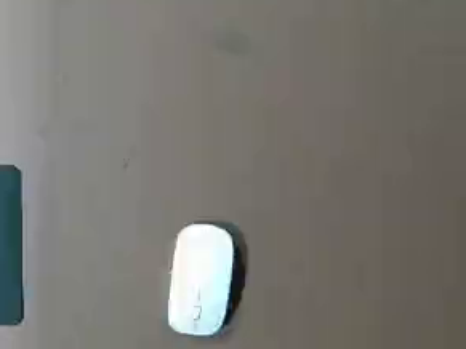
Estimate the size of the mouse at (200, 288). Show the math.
Physical size ≈ 11.5 cm
Endpoints: (197, 335), (206, 222)
Size in pixels = sqrt((206 - 197)^2 + (335 - 222)^2) = 113 px
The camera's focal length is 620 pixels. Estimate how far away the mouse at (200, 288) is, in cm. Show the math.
Distance = focal length * physical size / size in pixels = 620 * 11.5 / 113 = 63.1 cm
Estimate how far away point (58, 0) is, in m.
0.587
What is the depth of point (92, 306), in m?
0.631
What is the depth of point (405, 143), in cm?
60.2
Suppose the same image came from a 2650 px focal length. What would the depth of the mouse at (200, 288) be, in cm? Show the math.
Distance = focal length * physical size / size in pixels = 2650 * 11.5 / 113 = 269.7 cm
